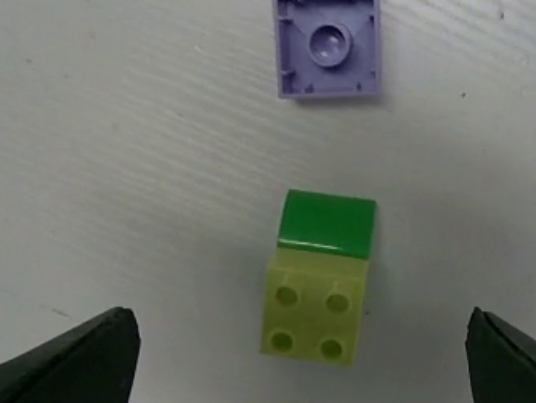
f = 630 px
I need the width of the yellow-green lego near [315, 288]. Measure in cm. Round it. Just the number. 3
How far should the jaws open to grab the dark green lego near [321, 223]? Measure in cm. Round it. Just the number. 3
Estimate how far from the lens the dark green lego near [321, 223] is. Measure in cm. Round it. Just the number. 22
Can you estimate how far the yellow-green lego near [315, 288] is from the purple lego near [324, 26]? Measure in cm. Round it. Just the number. 8
